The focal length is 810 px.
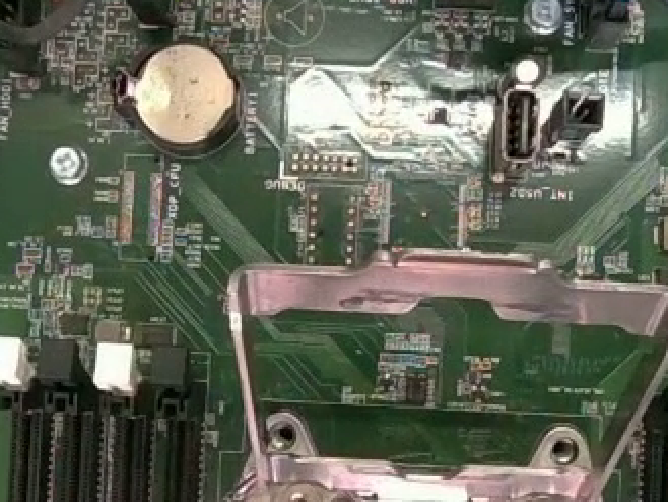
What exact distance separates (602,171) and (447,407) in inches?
2.24

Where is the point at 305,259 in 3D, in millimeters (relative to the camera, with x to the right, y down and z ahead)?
(-6, 2, 164)

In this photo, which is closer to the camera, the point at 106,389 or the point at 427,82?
the point at 106,389

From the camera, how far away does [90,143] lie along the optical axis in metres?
0.17

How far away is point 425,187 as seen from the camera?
0.17 m

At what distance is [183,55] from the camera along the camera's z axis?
0.17 m

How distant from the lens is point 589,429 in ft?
0.51

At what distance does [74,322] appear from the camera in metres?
0.16

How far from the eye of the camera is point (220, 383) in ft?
0.53

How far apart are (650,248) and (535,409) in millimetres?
40

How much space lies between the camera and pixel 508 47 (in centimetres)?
16.8

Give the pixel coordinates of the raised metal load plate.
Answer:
(451, 291)

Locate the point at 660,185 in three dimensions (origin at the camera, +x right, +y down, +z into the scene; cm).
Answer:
(6.6, -1.3, 16.3)

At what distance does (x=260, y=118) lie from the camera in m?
0.17

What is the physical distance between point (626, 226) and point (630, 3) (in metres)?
0.04

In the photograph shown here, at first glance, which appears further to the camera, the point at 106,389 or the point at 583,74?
the point at 583,74

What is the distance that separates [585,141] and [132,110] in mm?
91
